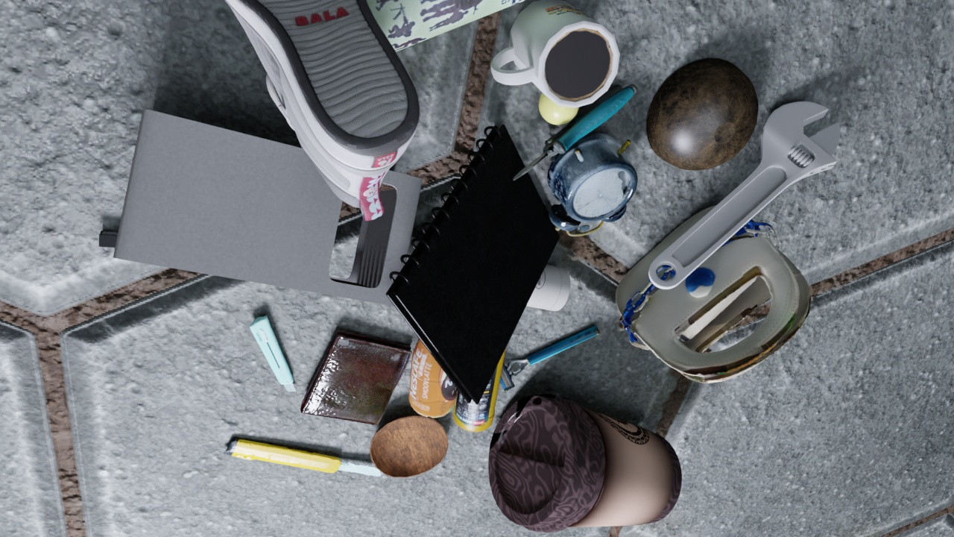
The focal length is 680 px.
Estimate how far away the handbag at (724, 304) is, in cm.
76.8
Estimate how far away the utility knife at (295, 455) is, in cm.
88.1
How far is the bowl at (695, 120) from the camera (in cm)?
72.5
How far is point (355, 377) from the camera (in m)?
0.804
